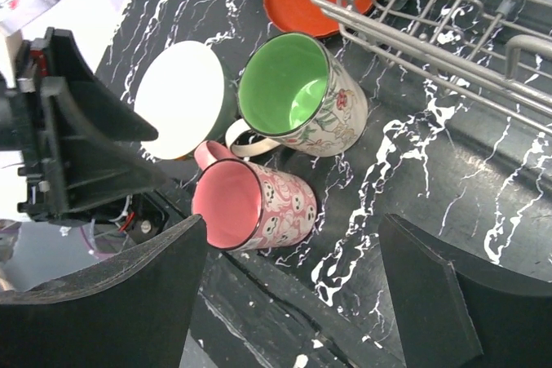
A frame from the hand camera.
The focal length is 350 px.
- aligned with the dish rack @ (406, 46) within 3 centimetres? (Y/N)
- N
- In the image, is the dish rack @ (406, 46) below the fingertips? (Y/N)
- N
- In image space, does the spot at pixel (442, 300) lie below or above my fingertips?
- Below
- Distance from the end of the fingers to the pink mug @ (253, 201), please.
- Around 18.0 centimetres
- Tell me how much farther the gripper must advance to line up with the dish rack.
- Around 14.2 centimetres
